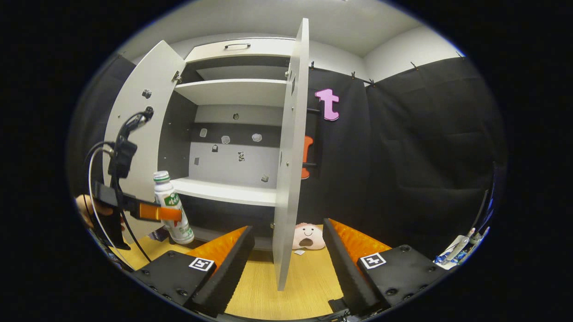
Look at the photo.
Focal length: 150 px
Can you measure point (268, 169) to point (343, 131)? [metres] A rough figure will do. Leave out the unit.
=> 0.56
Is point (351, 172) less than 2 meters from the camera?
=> yes
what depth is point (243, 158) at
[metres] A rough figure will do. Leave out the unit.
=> 0.66
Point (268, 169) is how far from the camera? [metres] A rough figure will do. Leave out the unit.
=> 0.67
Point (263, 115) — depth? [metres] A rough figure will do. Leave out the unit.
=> 0.67
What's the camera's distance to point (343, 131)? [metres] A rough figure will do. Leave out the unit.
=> 0.88
